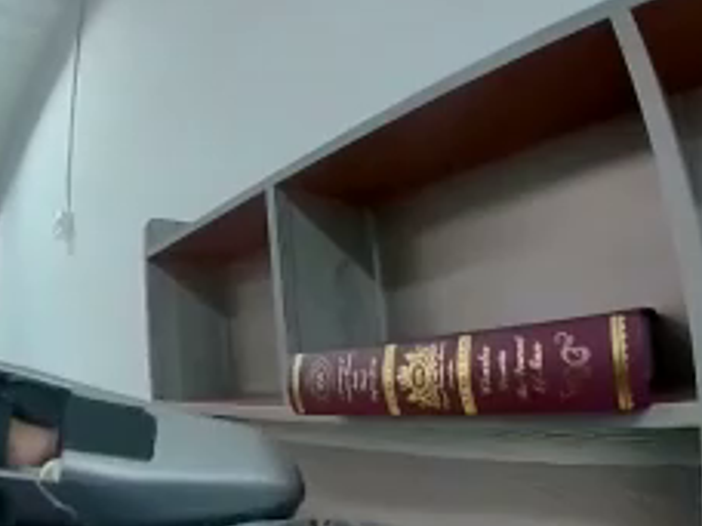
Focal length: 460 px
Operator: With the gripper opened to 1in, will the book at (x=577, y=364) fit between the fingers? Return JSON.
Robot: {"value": false}
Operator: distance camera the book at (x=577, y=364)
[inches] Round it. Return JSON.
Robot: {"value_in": 8}
